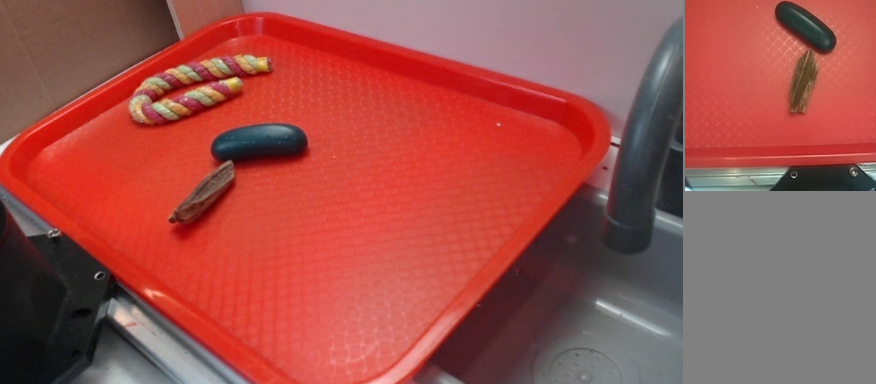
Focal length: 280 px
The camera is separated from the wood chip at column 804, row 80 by 0.281m.
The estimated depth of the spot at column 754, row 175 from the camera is 0.291m.
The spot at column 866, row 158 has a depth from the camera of 0.271m.
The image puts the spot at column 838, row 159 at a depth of 0.272m.
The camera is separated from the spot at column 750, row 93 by 0.296m.
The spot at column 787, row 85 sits 0.294m from the camera.
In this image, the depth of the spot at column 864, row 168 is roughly 0.285m.
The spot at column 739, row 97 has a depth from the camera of 0.296m.
